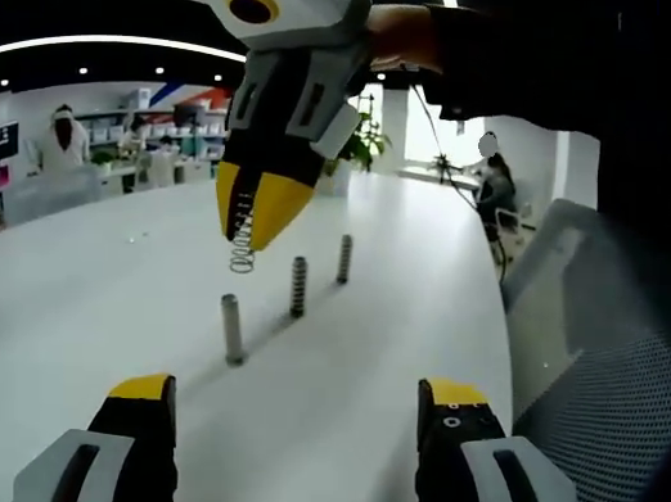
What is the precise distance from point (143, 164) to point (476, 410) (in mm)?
2969

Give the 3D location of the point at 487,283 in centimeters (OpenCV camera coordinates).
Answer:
(23.6, 4.8, 37.1)

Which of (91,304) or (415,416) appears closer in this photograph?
(415,416)

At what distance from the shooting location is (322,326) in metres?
0.247

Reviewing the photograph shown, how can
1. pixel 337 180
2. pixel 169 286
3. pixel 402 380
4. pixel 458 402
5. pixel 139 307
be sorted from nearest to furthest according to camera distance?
pixel 458 402
pixel 402 380
pixel 139 307
pixel 169 286
pixel 337 180

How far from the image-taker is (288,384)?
17.6 centimetres

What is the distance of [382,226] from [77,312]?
57.1 cm

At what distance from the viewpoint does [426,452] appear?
6.9 cm

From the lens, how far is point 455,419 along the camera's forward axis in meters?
0.074

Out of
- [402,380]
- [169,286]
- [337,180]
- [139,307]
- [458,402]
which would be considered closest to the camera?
[458,402]

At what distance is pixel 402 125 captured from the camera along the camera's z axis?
4412 mm

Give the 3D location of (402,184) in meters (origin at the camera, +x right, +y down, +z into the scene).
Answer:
(0.395, -0.384, 1.512)

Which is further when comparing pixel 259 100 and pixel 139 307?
pixel 139 307

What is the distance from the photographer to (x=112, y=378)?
0.137 metres

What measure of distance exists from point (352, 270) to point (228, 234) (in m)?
0.235

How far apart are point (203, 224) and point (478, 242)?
612 millimetres

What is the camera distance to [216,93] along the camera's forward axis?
4.043m

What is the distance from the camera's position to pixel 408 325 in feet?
0.854

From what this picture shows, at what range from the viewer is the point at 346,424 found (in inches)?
5.87

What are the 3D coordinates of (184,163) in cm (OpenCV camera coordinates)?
(-165.1, -98.8, 257.5)

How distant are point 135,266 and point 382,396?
35.1cm

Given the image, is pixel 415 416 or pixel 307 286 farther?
pixel 307 286
